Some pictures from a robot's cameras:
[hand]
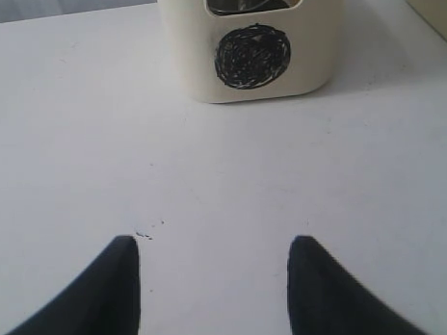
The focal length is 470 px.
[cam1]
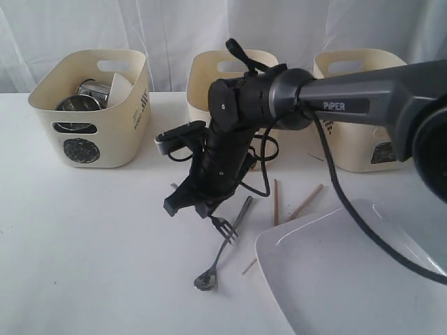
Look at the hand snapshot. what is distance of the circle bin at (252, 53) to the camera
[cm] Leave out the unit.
40.3
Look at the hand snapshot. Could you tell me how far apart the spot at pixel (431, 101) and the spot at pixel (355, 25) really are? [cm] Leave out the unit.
17.5
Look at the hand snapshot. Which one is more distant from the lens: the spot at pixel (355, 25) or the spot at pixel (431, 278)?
spot at pixel (355, 25)
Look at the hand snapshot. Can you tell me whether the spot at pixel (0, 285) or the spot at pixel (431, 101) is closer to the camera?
spot at pixel (0, 285)
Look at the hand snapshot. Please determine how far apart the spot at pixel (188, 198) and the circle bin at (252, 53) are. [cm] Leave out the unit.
14.0
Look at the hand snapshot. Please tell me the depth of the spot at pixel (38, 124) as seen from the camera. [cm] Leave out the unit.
45.4
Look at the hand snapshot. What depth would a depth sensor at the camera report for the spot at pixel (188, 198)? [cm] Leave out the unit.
35.6
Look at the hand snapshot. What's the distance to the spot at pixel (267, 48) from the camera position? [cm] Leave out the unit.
40.1
